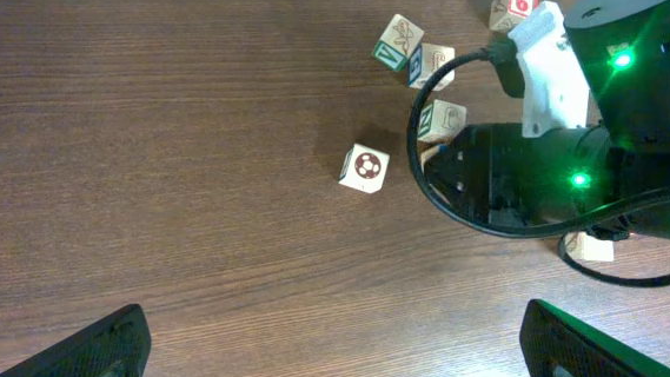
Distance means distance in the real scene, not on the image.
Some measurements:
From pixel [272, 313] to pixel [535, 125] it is 0.23 m.
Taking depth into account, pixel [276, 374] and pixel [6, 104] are 0.29 m apart.
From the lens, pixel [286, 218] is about 0.32 m away.
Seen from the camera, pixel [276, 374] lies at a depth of 0.30 m.
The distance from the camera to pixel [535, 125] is 0.23 m.
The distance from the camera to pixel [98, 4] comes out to 0.31 m.
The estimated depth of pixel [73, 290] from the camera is 0.28 m.
